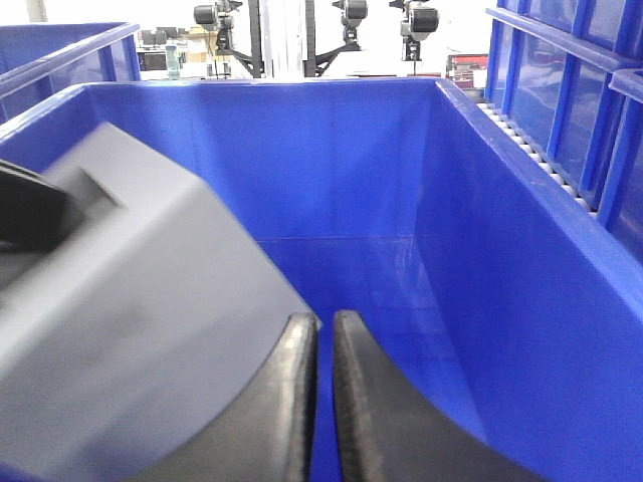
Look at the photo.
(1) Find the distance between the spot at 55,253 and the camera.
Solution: roughly 6.9 inches
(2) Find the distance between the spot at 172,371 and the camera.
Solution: roughly 5.8 inches
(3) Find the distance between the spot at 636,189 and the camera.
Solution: roughly 18.5 inches
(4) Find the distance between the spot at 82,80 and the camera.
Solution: roughly 27.3 inches
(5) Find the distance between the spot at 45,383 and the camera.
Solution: roughly 4.9 inches
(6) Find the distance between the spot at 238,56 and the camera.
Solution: roughly 82.1 inches
